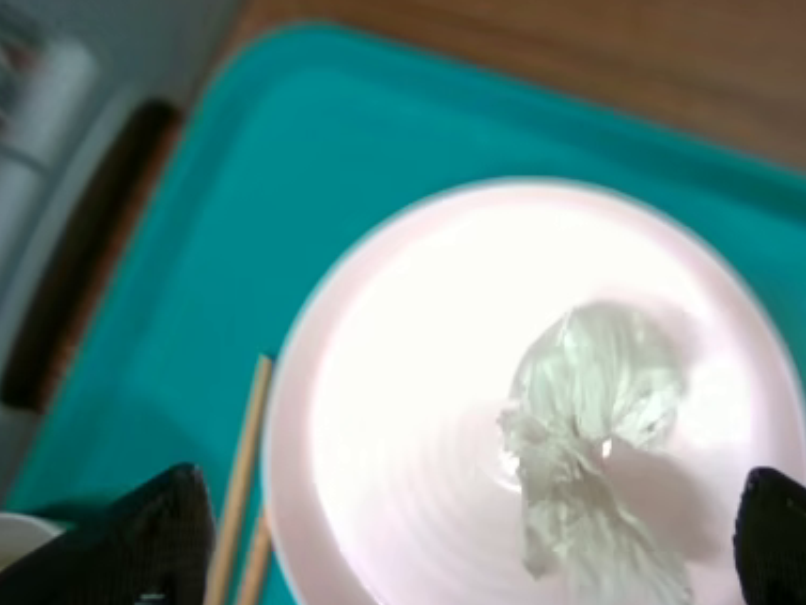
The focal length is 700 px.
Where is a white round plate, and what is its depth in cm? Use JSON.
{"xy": [388, 469], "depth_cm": 25.6}
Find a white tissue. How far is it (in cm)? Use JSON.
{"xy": [597, 377], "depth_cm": 24.4}
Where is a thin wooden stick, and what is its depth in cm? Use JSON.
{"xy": [242, 475], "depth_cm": 27.5}
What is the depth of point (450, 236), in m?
0.263
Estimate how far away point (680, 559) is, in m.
0.222
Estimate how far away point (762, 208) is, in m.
0.248
